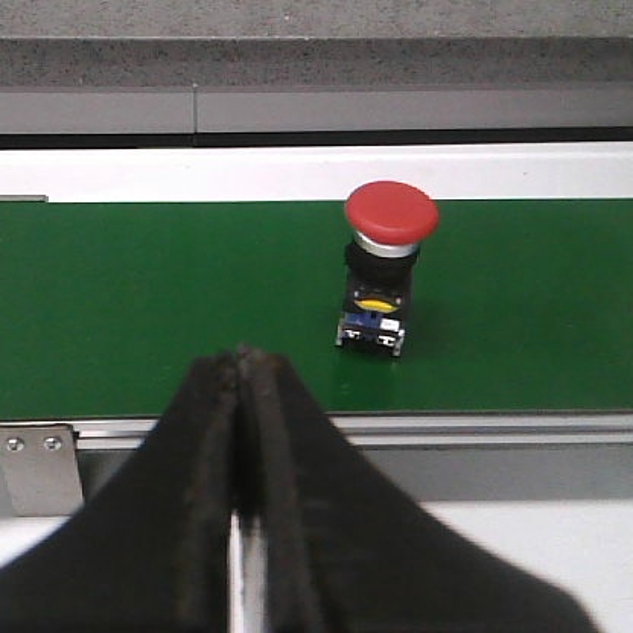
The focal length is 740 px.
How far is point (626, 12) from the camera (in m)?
0.569
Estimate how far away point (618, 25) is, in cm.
55.2
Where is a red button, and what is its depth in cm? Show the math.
Position in the image: (391, 213)
Edge pixels: (346, 213), (437, 213)
Apparent size = 437 − 346 = 91 px
Physical size ≈ 3.9 cm
Distance = focal length × physical size ÷ apparent size = 740 × 3.9 ÷ 91 = 31.7 cm
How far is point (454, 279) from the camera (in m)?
0.385
